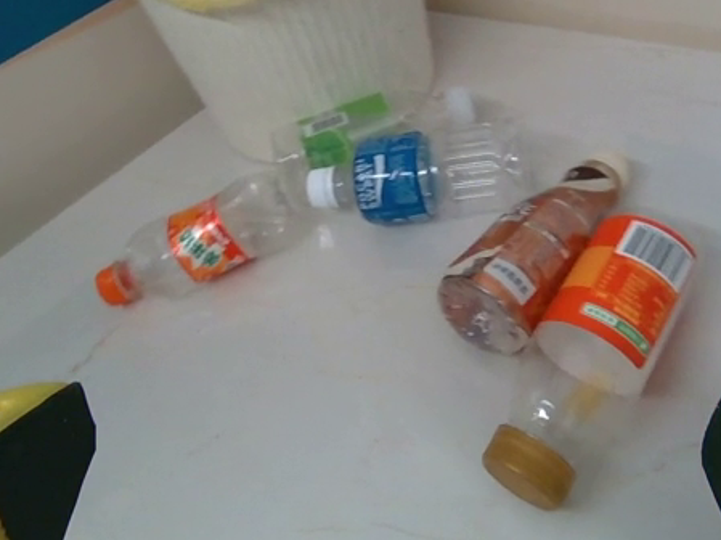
Operator: Scanning the photo bottom row first and moving up, which gets encountered earlier, the tan cap at x=517, y=458 or the orange-label bottle at x=625, y=285?
Robot: the tan cap
Operator: Is there more horizontal room between the tan cap at x=517, y=458 and the right edge of the photo than between it and the left edge?
Robot: no
Operator: To move the orange-label bottle at x=625, y=285 away from the middle of the image, do I slide it left or right?
Robot: right
Operator: Which side should I shove the orange-label bottle at x=625, y=285 from, left or right, so it slides out of the frame across the more distant side edge?
Robot: right
